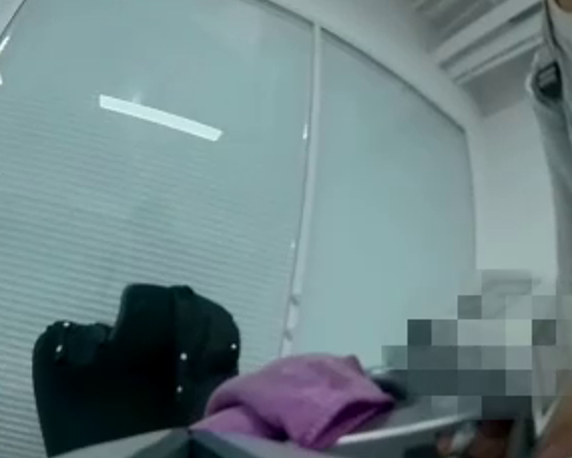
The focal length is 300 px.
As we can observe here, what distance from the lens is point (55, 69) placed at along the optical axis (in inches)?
28.07

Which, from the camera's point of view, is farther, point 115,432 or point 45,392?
point 115,432

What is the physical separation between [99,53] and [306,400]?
43.45 inches

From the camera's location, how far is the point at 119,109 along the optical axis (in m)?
0.798

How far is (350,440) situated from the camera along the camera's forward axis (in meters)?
0.125

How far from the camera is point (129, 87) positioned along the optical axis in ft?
2.727

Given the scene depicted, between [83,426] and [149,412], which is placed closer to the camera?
[83,426]

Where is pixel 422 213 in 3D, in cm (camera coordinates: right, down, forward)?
(62.7, -7.8, 145.4)

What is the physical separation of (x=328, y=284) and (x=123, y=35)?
110.2cm

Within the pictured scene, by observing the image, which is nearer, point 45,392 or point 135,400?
point 45,392

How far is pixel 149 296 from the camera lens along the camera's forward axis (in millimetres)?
536

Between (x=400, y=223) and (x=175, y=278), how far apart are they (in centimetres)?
97.9

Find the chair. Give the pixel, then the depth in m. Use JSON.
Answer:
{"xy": [127, 366], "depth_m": 0.449}

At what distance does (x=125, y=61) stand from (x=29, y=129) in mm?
386

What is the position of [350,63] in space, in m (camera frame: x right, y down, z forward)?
(0.330, -0.770, 1.438)

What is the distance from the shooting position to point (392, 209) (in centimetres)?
133.8

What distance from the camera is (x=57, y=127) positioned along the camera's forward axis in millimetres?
684

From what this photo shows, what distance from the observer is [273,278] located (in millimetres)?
952
